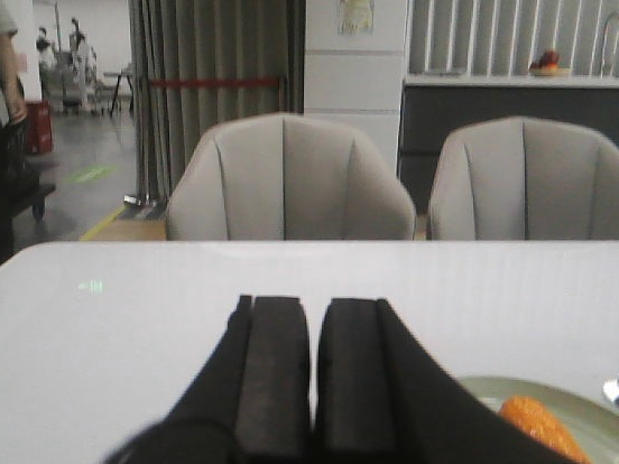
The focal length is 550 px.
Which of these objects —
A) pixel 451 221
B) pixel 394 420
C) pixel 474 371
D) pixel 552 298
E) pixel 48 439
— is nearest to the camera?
pixel 394 420

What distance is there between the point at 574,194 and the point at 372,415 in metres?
1.230

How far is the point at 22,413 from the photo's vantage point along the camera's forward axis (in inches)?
18.25

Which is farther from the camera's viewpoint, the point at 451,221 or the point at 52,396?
the point at 451,221

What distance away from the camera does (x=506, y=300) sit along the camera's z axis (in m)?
0.686

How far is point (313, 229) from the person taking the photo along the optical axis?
1.167 metres

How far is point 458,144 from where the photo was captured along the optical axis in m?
1.189

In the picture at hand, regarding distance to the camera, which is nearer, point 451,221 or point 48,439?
point 48,439

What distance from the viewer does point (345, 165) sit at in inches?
45.23

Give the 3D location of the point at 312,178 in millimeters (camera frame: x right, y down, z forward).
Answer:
(6, -113, 1163)

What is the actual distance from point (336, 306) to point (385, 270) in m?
0.676

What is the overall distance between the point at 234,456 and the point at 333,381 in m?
0.024

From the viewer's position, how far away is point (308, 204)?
1.164 meters

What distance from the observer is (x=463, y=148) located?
1.181 metres

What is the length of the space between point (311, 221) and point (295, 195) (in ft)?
0.213

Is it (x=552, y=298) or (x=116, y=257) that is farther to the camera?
(x=116, y=257)

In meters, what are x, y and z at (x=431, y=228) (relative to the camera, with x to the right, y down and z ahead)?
(0.245, -0.008, 1.104)

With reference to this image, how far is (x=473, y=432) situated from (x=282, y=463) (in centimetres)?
2.5

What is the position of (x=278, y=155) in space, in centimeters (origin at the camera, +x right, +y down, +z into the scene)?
(-6.6, -16.5, 117.4)

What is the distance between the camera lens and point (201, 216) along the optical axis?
106.2 cm

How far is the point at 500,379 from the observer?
0.464 meters

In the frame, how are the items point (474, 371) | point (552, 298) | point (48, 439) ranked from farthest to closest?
point (552, 298), point (474, 371), point (48, 439)

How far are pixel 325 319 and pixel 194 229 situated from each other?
967 mm
